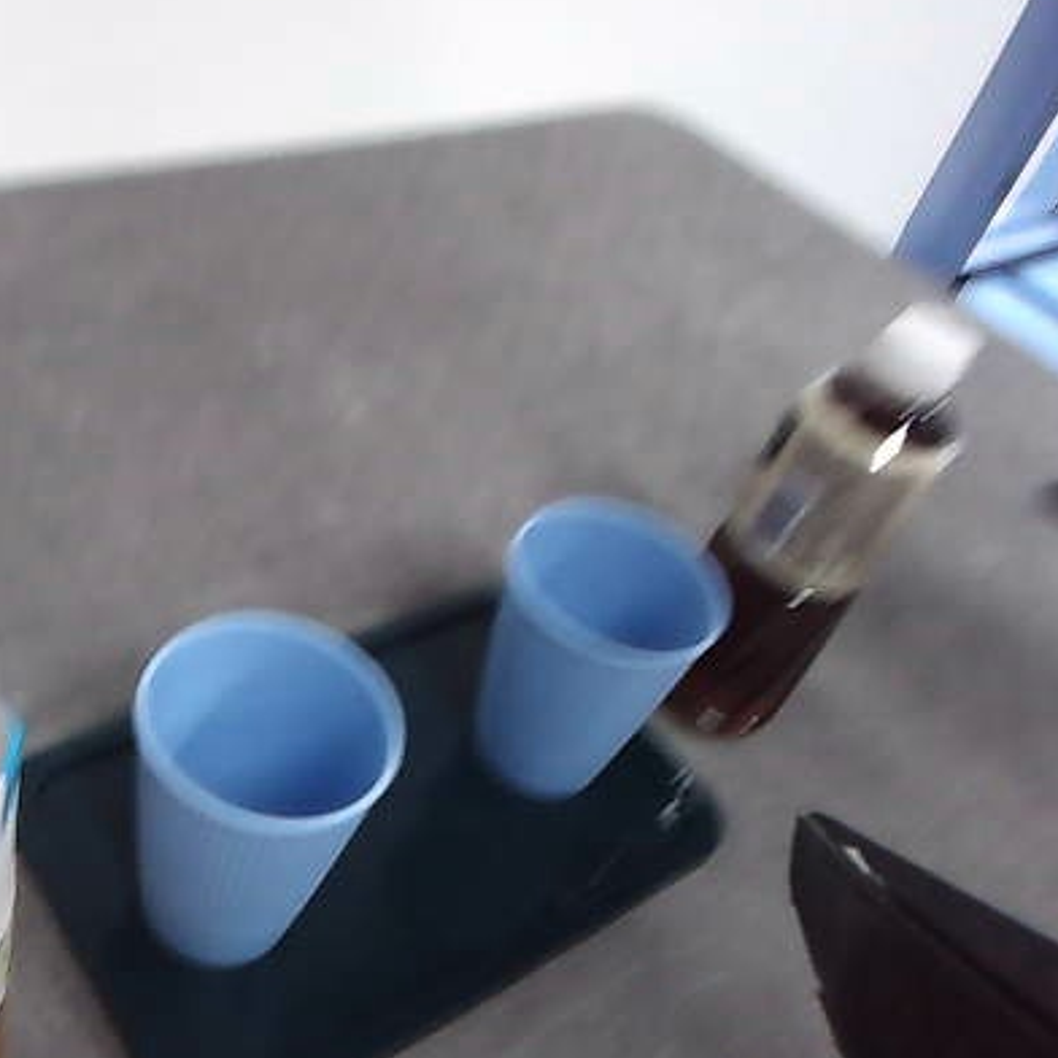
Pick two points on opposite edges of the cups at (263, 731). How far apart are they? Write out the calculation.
Real span ~ 11.9 cm
Edges: (141, 908), (334, 631)
Span in the image = sqrt((334 - 141)**2 + (908 - 631)**2) = 338 px
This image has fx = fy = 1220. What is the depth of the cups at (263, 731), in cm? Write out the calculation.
Distance from the camera = focal length * real span / span in the image = 1220 * 11.9 / 338 = 43.0 cm
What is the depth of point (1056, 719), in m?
0.645
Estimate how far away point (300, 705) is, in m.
0.427
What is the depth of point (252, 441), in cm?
65.6
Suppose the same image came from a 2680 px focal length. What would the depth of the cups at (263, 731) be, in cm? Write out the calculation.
Distance from the camera = focal length * real span / span in the image = 2680 * 11.9 / 338 = 94.4 cm
